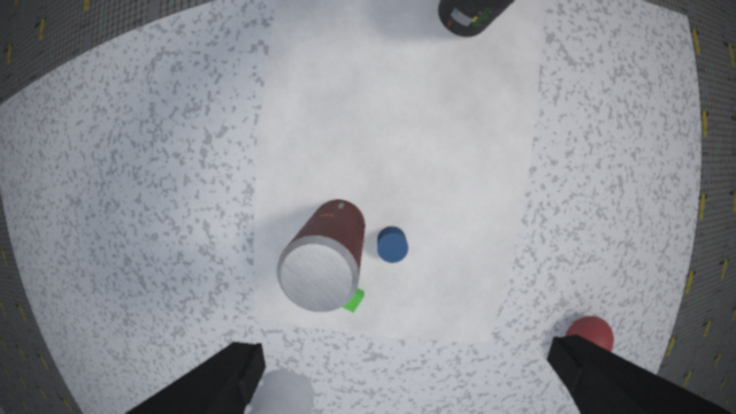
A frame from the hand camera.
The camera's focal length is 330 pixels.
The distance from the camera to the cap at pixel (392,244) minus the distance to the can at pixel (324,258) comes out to 108 millimeters.
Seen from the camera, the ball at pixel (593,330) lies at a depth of 300 millimeters.
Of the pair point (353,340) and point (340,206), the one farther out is point (353,340).
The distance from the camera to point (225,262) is 344 millimeters.
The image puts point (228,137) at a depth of 316 millimeters.
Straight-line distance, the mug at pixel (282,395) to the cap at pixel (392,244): 218 millimeters.
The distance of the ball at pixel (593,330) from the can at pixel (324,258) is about 323 millimeters.
